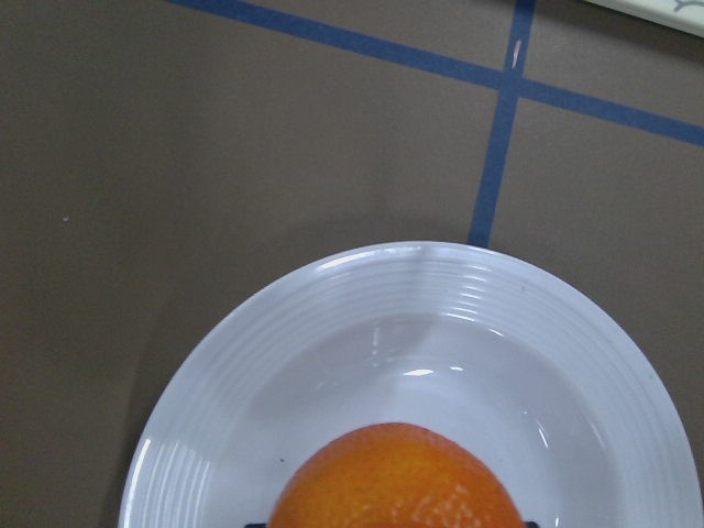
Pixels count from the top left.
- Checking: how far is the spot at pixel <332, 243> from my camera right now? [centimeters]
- Roughly 23.4 cm
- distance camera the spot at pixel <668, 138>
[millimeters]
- Roughly 256 mm
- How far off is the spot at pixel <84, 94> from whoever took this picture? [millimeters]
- Roughly 231 mm
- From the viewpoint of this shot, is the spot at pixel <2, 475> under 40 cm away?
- Yep
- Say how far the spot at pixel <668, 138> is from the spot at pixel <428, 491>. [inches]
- Roughly 8.5 in
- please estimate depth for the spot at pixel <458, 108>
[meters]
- Roughly 0.247 m
